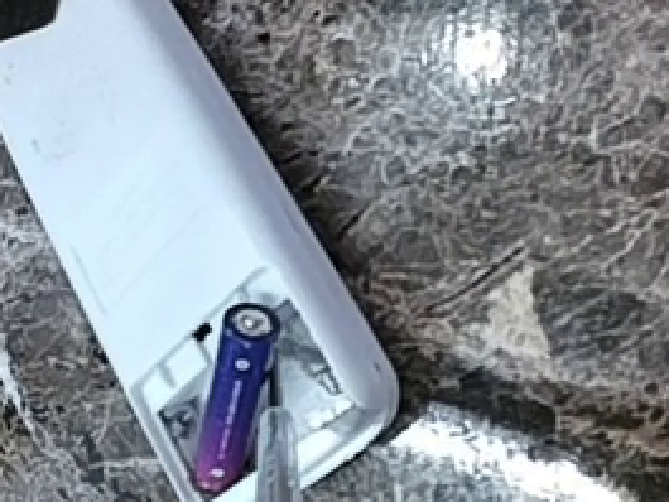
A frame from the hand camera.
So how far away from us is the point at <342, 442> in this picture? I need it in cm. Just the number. 14.9
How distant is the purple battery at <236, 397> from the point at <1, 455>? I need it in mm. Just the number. 124
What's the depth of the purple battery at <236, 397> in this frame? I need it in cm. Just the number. 15.1
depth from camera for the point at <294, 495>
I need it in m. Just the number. 0.119
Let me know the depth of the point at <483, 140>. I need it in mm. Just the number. 142
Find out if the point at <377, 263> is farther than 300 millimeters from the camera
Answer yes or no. No.
